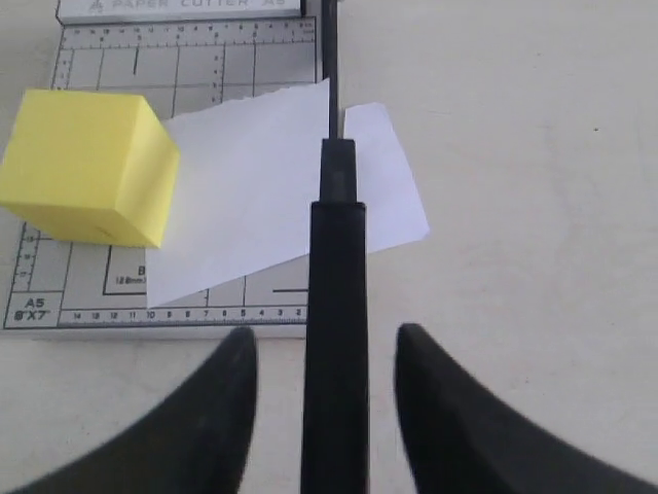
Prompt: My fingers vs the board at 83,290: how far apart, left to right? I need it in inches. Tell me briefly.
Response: Maybe 5.2 inches to the left.

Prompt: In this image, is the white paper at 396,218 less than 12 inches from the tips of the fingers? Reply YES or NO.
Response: YES

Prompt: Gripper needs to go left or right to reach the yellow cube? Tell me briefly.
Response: Left for the yellow cube.

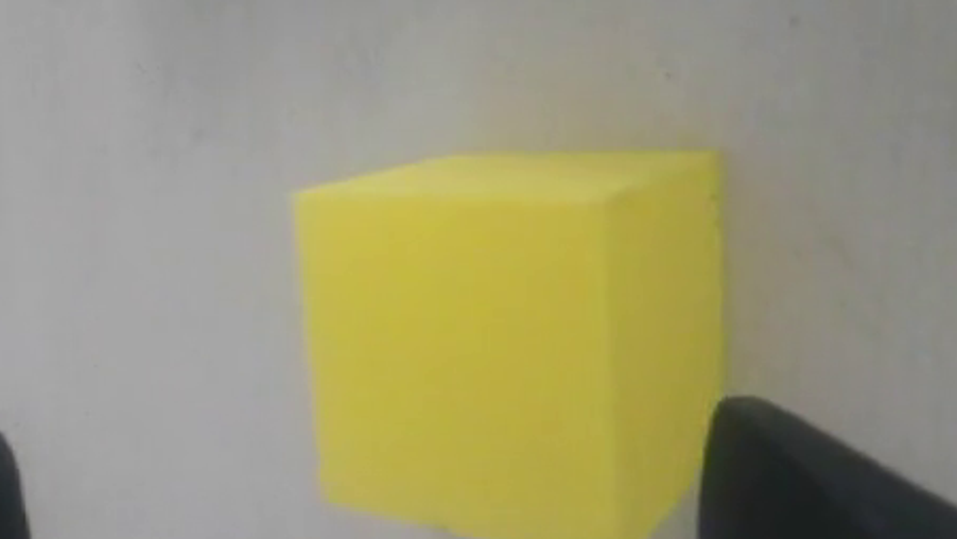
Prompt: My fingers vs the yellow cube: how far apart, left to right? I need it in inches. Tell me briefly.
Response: Maybe 1.1 inches to the right.

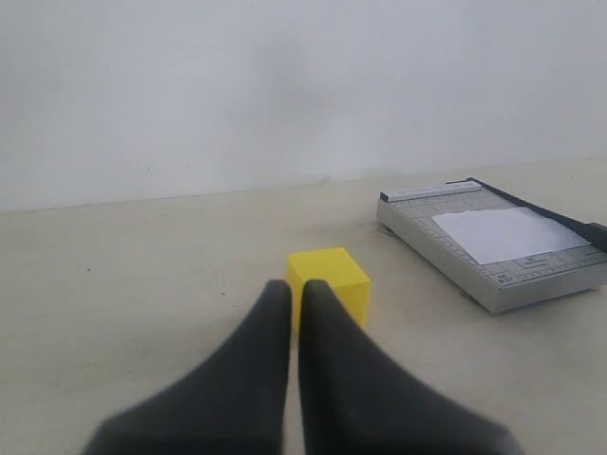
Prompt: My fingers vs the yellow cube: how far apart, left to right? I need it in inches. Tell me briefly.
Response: Maybe 1.5 inches to the right.

